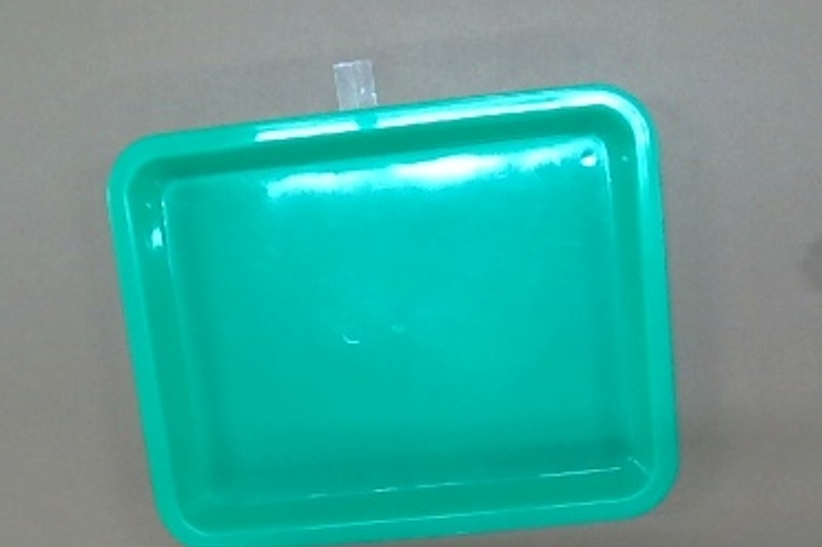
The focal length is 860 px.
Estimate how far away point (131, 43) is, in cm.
53.6
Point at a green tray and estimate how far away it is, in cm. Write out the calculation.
Location: (399, 306)
Edges: (131, 350), (666, 295)
Size in pixels = sqrt((666 - 131)^2 + (350 - 295)^2) = 538 px
Real size ≈ 33.1 cm
Depth = focal length * real size / size in pixels = 860 * 33.1 / 538 = 52.9 cm
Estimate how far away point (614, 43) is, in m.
0.526
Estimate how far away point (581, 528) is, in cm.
58.4
